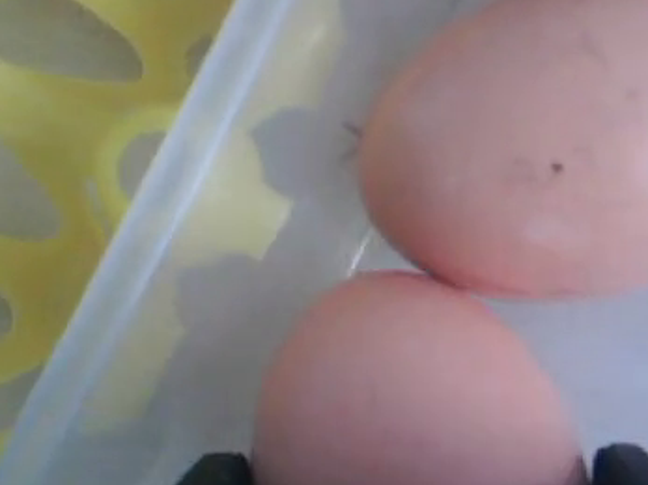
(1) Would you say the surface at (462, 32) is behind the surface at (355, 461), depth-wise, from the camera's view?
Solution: yes
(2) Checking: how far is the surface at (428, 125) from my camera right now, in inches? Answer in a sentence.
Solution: In this image, the depth of the surface at (428, 125) is roughly 4.6 in.
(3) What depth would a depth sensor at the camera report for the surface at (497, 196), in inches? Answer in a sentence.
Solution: Relative to the camera, the surface at (497, 196) sits at a depth of 4.4 in.
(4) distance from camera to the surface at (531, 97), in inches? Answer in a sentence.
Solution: The surface at (531, 97) is at a depth of 4.3 in.
